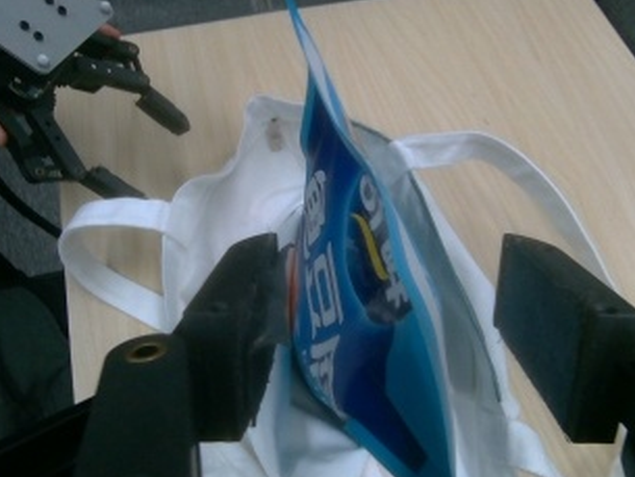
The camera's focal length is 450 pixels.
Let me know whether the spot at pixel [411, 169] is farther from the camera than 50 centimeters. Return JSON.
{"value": false}

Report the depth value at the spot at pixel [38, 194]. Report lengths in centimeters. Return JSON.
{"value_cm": 114.6}

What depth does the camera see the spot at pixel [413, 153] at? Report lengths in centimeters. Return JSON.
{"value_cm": 28.1}

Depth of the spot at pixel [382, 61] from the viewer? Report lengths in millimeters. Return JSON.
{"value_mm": 453}

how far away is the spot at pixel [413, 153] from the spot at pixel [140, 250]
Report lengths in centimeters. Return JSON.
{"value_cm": 23.2}

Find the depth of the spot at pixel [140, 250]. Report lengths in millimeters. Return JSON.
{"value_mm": 375}

